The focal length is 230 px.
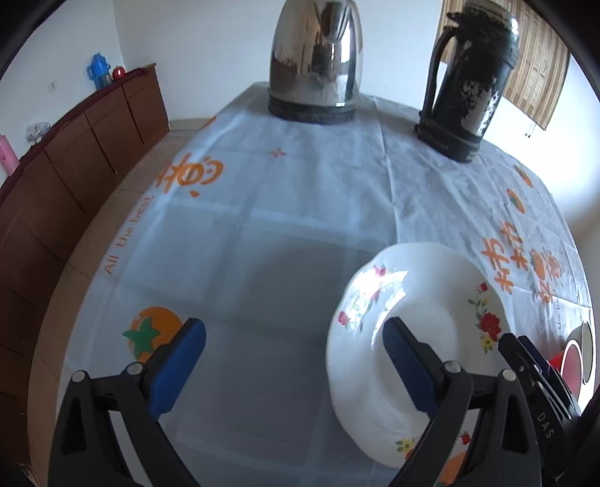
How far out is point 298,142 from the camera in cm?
28.8

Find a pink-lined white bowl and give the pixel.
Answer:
[573,356]

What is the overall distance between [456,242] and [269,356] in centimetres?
22.7

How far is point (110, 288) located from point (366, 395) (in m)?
0.24

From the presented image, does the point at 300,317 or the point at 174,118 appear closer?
the point at 300,317

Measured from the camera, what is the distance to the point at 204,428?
120mm

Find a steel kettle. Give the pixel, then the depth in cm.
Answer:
(315, 60), 24.4 cm

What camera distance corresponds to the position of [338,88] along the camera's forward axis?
0.943ft

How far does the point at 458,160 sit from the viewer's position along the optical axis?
300 millimetres

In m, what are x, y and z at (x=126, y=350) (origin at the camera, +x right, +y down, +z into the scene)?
(-0.140, 0.079, 0.143)

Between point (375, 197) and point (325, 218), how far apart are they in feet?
0.23

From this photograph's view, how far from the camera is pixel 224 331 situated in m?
0.16

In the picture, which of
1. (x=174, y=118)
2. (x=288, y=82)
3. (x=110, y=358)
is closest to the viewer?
(x=110, y=358)

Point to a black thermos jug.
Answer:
(469,82)

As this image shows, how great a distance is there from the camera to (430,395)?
6.1 centimetres

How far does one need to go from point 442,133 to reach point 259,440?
1.533ft

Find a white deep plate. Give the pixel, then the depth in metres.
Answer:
(431, 299), 0.175 metres

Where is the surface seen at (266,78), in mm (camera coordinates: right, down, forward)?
(-203, -1328, 1320)

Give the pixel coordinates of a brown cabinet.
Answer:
(74, 150)

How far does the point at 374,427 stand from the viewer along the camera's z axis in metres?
0.11

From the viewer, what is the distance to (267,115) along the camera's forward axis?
1.094 ft

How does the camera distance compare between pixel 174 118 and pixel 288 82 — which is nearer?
pixel 288 82
